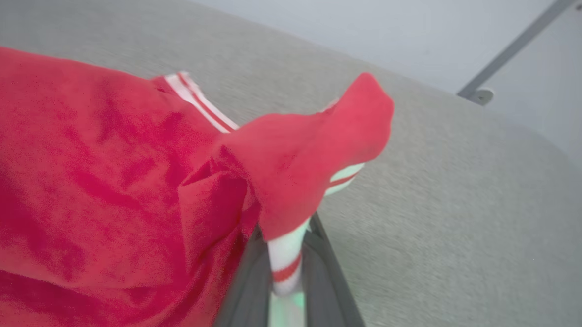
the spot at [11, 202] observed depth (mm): 116
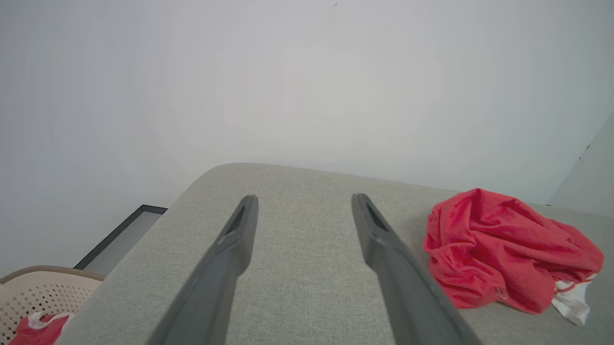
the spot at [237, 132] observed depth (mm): 692
